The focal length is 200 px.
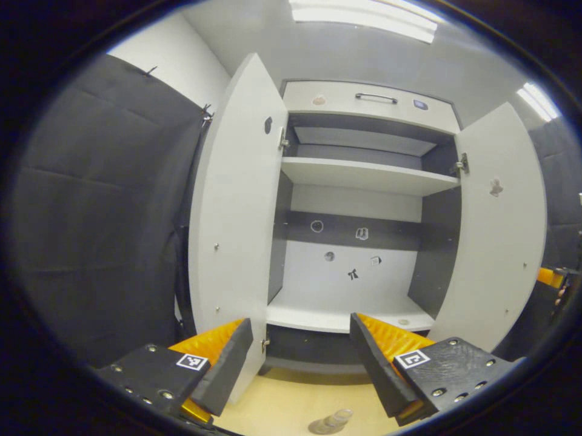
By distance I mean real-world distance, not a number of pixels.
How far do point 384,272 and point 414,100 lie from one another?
2.235 ft

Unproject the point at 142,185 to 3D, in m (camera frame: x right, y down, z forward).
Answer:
(-0.739, -0.186, 0.745)

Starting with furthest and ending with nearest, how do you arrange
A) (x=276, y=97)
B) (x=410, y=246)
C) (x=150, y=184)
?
(x=150, y=184) > (x=410, y=246) > (x=276, y=97)

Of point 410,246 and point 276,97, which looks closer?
point 276,97

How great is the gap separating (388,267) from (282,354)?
0.528 metres

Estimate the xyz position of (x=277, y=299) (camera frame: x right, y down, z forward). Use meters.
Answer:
(-0.047, 0.314, 0.604)

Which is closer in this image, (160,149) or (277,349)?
(277,349)

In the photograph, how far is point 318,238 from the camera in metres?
0.705

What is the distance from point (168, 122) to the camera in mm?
826

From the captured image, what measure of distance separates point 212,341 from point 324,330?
1.422ft

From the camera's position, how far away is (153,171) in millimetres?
797

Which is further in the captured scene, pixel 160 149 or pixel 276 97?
pixel 160 149

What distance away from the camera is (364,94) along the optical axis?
39.5 cm

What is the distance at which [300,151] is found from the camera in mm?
720

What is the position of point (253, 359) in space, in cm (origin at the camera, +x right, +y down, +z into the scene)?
(-10.3, 41.6, 36.8)

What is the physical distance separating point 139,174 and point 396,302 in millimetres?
1292

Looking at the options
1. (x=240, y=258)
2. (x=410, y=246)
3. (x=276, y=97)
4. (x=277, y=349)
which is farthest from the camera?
(x=410, y=246)

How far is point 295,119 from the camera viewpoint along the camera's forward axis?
496mm

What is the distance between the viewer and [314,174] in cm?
56.1

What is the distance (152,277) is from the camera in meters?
0.768

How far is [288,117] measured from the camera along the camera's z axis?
1.561ft

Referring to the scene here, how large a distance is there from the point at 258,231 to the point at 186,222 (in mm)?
761

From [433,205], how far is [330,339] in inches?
26.90
